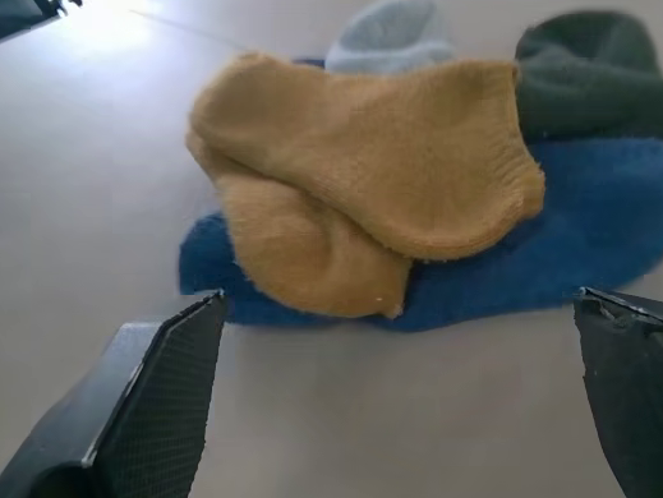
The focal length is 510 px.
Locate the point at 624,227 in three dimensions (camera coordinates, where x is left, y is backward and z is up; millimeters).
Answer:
(-94, -157, 7)

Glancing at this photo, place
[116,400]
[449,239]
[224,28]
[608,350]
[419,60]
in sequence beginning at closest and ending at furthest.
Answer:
[116,400]
[608,350]
[449,239]
[419,60]
[224,28]

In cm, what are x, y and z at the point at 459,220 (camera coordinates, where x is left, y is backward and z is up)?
(-4.1, -16.0, 0.9)

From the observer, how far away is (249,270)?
0.159 metres

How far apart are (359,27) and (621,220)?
0.660 feet

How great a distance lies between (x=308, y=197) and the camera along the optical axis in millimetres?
181

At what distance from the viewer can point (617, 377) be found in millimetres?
79

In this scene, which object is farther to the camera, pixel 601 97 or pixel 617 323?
pixel 601 97

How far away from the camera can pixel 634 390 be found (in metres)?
0.074

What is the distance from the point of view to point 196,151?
227 millimetres

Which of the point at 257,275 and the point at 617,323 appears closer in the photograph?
the point at 617,323

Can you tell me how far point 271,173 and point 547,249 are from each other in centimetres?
10.5

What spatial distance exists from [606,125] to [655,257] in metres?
0.060

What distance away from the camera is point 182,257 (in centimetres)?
18.0

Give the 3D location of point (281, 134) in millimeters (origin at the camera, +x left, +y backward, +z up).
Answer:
(20, -209, 47)

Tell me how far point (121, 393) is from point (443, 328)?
122 mm

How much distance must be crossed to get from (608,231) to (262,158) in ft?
0.422

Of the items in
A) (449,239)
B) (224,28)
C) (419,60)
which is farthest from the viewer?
(224,28)

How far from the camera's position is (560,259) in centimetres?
15.9

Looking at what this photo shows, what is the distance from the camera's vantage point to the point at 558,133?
0.625 feet

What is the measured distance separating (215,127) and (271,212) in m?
0.069

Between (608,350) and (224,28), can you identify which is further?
(224,28)

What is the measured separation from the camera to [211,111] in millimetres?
221
